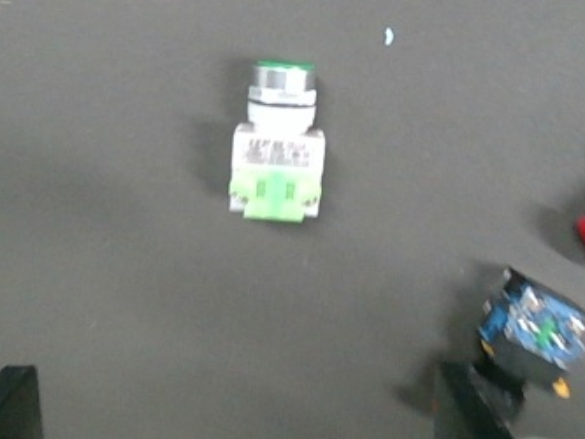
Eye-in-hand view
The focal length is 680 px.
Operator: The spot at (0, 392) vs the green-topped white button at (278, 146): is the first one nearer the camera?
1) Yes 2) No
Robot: 1)
